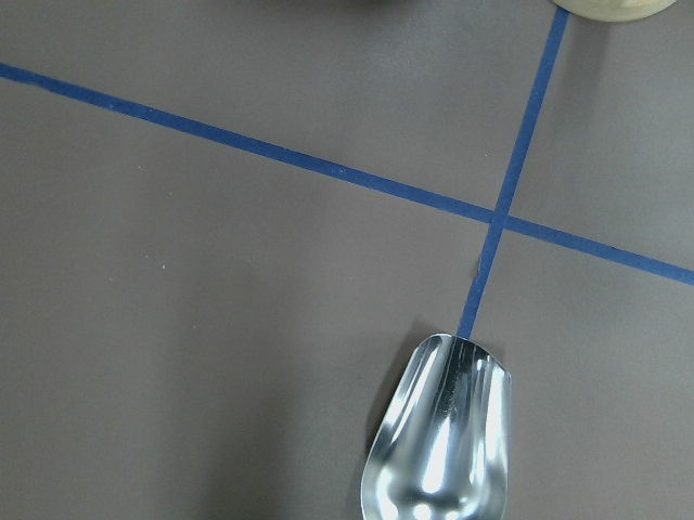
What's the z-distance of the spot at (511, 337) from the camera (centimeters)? 36.4 centimeters
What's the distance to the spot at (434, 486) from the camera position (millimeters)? 338 millimeters
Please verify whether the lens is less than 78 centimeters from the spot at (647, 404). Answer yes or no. Yes
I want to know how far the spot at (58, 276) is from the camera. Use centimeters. 35.6 centimeters
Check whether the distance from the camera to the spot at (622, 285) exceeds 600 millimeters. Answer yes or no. No
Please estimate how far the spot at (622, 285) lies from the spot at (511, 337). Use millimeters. 90 millimeters
